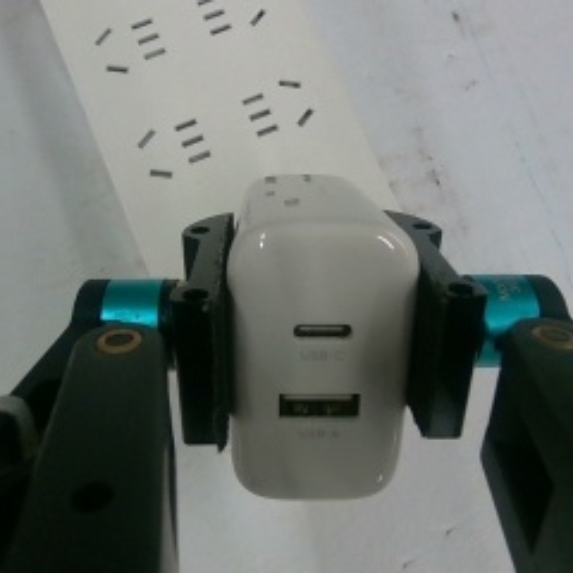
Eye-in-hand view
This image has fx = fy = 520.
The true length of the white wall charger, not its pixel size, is 2.4 inches.
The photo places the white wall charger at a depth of 3.3 inches.
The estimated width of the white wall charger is 1.2 inches.
